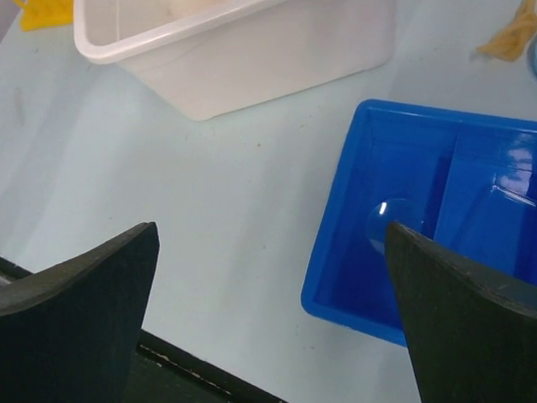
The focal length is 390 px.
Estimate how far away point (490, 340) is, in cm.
7.6
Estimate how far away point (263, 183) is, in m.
0.46
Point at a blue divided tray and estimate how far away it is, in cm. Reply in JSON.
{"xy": [492, 187], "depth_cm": 37.7}
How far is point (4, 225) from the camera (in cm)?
56.7
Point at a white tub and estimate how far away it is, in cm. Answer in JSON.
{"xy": [226, 26], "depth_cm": 34.7}
